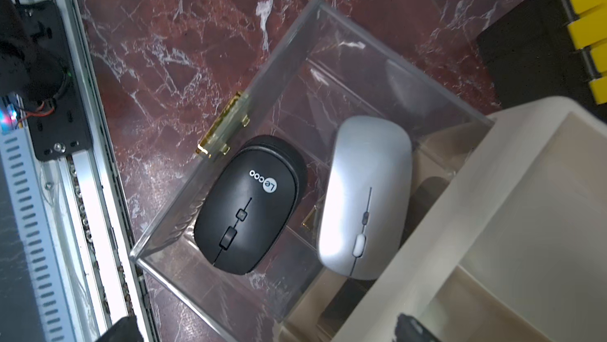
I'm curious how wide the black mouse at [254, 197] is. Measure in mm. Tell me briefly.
The black mouse at [254, 197] is roughly 56 mm across.

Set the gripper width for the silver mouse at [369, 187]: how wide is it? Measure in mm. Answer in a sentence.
The span of the silver mouse at [369, 187] from edge to edge is 56 mm.

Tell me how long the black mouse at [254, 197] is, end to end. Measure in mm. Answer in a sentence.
At its longest, the black mouse at [254, 197] measures roughly 97 mm.

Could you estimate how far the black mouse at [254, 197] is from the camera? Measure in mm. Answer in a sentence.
From the look of it, the black mouse at [254, 197] is 189 mm from the camera.

